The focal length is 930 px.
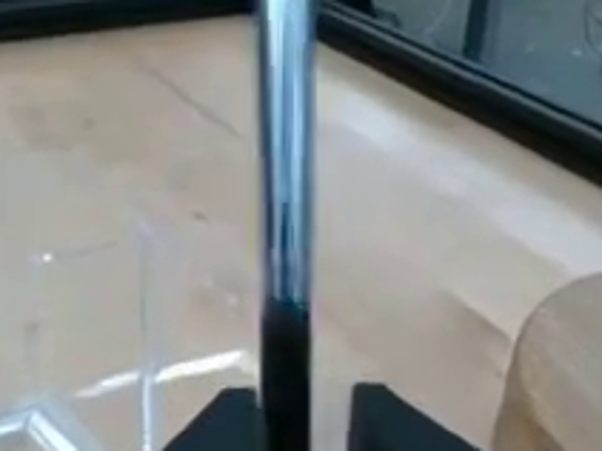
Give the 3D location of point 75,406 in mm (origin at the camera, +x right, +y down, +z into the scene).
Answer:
(-63, 50, 250)

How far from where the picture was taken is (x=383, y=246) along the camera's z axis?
1.131ft

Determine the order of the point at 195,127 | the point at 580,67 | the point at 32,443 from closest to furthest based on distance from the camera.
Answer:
the point at 32,443 < the point at 195,127 < the point at 580,67

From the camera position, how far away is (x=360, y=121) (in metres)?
0.45

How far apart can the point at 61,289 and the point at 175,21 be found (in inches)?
12.72

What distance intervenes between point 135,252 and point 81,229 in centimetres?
2.7

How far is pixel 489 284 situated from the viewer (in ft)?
1.07

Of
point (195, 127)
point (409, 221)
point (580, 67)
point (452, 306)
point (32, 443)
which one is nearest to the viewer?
point (32, 443)

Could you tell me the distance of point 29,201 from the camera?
35.9 cm

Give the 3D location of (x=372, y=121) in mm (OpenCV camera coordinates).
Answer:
(33, -50, 455)

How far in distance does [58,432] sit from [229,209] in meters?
0.14

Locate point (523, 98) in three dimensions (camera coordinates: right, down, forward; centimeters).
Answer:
(10.1, -5.8, 44.2)

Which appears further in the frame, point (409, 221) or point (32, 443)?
point (409, 221)

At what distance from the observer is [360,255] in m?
0.34

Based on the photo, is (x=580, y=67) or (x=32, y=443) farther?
(x=580, y=67)

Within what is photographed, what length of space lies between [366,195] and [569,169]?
3.81 inches

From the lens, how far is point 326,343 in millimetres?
287

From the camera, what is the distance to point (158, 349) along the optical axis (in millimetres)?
277

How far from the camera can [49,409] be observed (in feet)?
0.82

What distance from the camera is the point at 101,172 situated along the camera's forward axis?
0.39m

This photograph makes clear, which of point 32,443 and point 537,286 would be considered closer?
point 32,443

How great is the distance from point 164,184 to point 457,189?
0.12 metres

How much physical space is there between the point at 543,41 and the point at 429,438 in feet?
11.31
